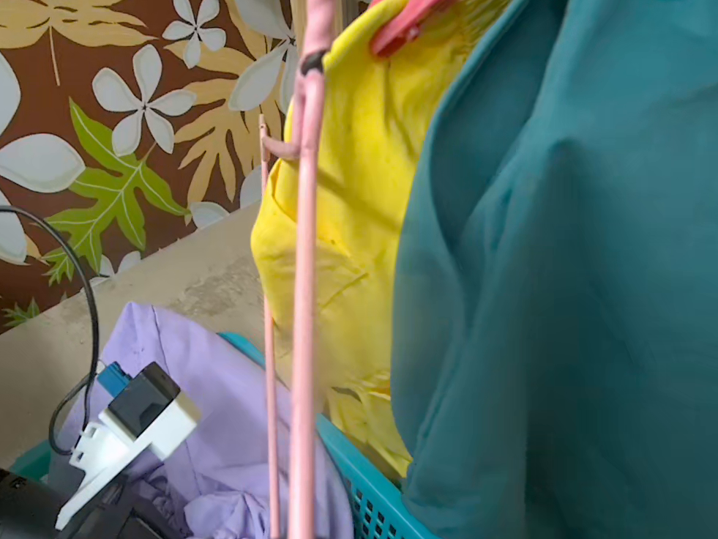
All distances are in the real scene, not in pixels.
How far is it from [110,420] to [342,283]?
168mm

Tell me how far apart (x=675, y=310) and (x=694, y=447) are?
0.206 feet

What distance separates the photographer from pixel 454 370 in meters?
0.141

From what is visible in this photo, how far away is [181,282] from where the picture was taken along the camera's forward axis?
2.187 feet

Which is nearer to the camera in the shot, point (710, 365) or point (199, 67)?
point (710, 365)

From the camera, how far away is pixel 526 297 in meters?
0.128

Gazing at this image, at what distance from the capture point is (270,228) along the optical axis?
175 mm

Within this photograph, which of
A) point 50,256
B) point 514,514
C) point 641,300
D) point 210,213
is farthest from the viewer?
point 210,213

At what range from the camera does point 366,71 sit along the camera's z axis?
159 millimetres

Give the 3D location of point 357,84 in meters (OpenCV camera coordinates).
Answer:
(-0.002, -0.054, 0.160)

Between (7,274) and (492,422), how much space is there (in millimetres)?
713

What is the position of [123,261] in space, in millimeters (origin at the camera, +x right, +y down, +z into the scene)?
(-383, -11, 752)

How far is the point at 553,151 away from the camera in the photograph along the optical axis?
0.106 m

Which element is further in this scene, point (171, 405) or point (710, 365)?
point (171, 405)

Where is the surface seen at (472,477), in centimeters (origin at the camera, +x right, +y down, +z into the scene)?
(3.7, 6.6, 17.2)

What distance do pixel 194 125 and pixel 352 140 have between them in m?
0.656

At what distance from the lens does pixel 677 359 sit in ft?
0.470

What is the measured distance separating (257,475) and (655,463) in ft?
0.760

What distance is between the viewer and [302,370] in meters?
0.082

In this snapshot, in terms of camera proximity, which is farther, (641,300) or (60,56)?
(60,56)

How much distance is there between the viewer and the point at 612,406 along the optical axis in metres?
0.172

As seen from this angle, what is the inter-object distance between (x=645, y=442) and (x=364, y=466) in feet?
0.653

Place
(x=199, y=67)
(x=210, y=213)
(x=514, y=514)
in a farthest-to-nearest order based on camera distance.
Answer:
(x=210, y=213), (x=199, y=67), (x=514, y=514)
